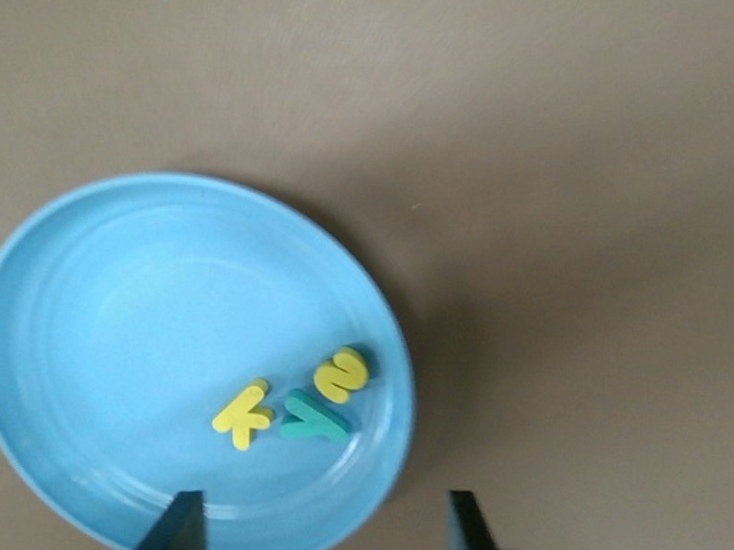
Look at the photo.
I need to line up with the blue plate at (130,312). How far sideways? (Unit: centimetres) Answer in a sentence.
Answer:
For the fingers to line up with the blue plate at (130,312), the hand should shift 9.4 centimetres to the left.
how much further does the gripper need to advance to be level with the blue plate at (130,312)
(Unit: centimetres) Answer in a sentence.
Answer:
To be level with the blue plate at (130,312), the gripper must still advance 9.0 centimetres.
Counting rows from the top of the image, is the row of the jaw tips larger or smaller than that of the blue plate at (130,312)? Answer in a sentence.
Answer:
The row number is larger for the jaw tips.
